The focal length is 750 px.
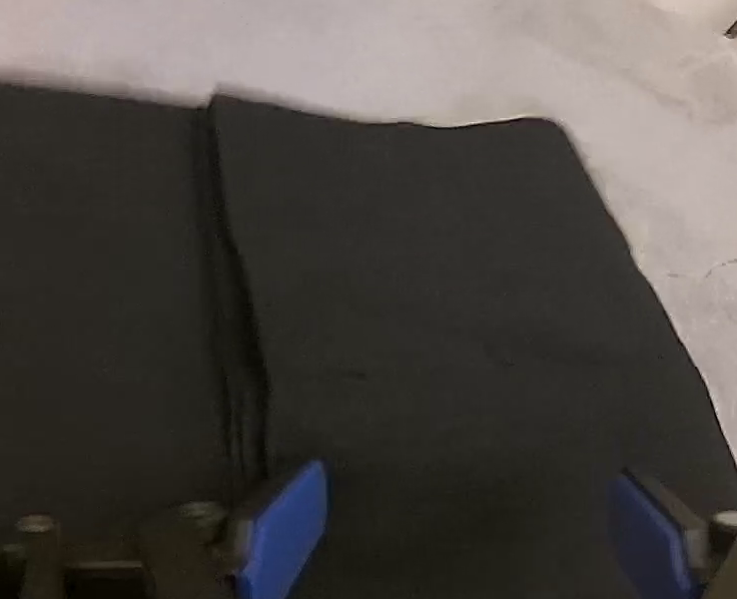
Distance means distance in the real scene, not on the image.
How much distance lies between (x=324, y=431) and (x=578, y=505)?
67 millimetres

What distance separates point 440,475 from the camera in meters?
0.170

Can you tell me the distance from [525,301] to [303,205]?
0.069 metres

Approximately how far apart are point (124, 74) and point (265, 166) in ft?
0.200

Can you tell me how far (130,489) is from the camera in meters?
0.142

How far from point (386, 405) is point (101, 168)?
10.1cm

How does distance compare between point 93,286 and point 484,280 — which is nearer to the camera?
point 93,286

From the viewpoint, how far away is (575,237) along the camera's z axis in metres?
0.244

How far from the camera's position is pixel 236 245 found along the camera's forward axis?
0.624 ft

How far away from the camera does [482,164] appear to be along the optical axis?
0.253 meters

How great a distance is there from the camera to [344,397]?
174mm

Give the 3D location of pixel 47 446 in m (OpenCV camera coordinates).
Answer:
(-0.066, 0.029, 0.142)

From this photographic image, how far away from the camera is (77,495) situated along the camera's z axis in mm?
137

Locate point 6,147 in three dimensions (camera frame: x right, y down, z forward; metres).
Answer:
(-0.100, -0.041, 0.187)

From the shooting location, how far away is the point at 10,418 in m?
0.144

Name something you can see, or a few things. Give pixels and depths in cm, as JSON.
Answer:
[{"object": "black folded fabric garment", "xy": [60, 281], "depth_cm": 17.1}]

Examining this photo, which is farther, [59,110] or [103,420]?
[59,110]

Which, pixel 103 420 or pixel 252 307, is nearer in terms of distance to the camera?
pixel 103 420
